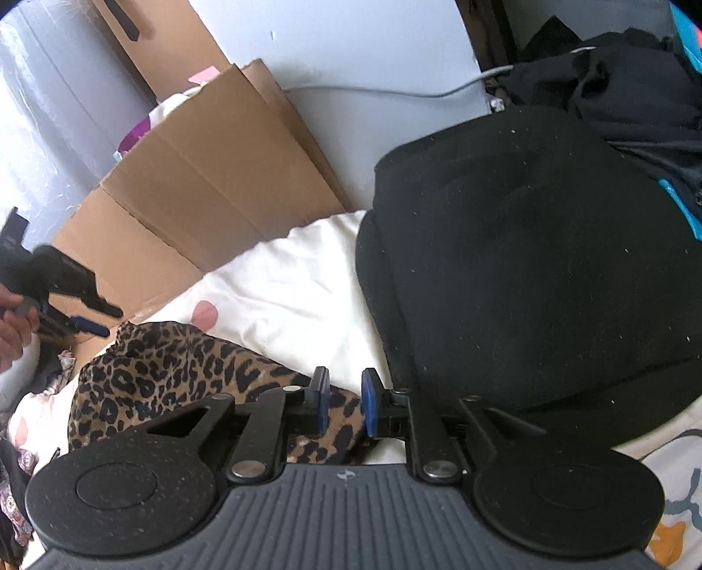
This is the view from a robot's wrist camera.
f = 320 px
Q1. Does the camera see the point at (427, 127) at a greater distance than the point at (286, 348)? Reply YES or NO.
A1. YES.

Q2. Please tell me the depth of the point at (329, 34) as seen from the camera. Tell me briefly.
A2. 0.243m from the camera.

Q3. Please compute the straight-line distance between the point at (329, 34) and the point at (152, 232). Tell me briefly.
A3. 0.322m

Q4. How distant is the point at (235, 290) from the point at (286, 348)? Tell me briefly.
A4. Somewhere around 0.118m.

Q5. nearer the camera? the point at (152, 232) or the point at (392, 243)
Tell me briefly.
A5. The point at (392, 243) is nearer the lens.

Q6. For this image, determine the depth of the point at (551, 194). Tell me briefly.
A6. 0.190m from the camera.

